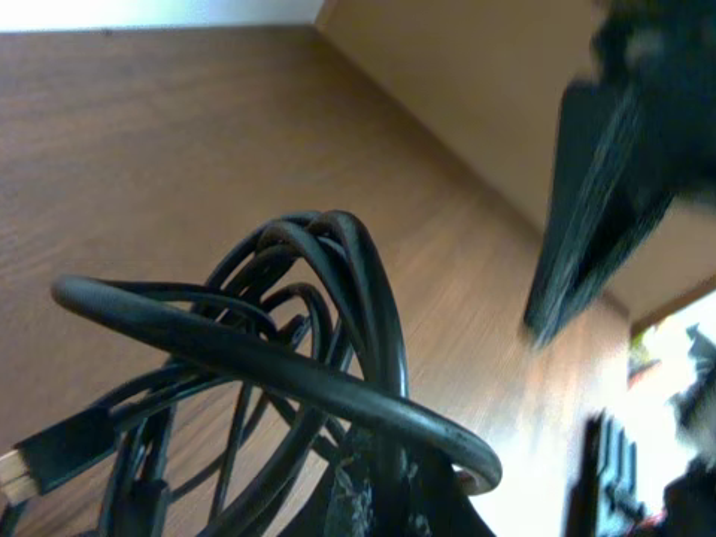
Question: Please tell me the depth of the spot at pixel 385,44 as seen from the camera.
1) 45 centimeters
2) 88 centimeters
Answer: 2

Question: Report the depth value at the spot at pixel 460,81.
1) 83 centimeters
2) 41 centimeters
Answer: 1

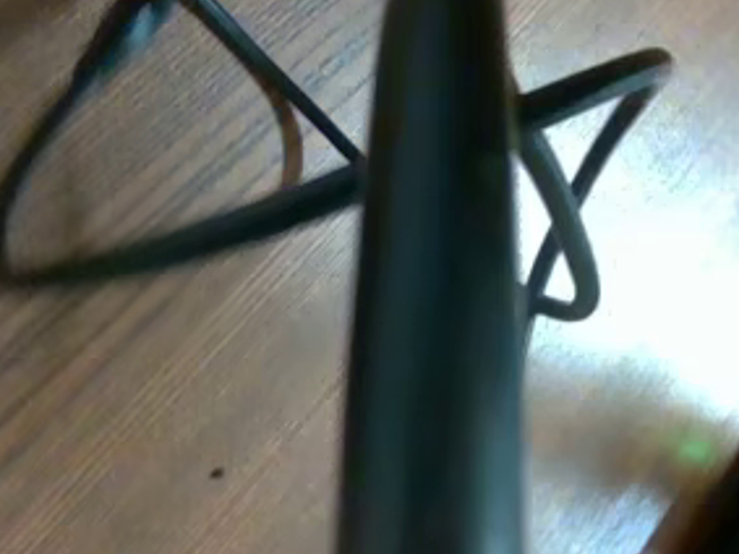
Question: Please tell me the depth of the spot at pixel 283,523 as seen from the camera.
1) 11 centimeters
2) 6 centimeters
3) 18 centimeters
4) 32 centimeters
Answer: 4

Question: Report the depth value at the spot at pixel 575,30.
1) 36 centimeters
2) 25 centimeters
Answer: 1

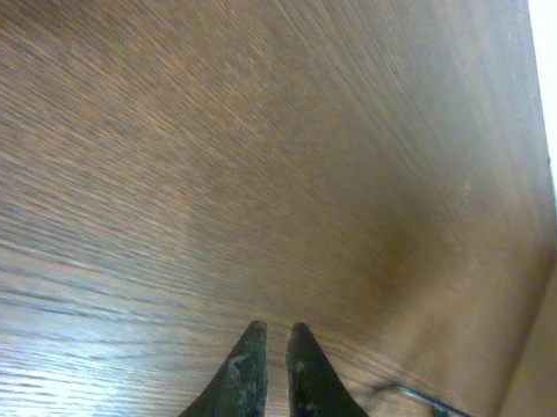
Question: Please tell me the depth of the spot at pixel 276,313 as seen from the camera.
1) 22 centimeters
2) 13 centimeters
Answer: 1

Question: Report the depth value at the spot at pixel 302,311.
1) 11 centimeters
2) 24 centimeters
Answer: 2

